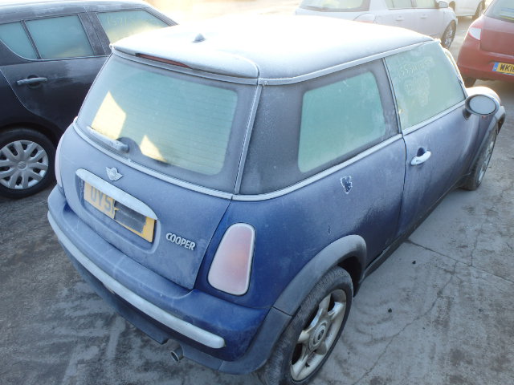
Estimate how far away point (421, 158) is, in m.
2.008
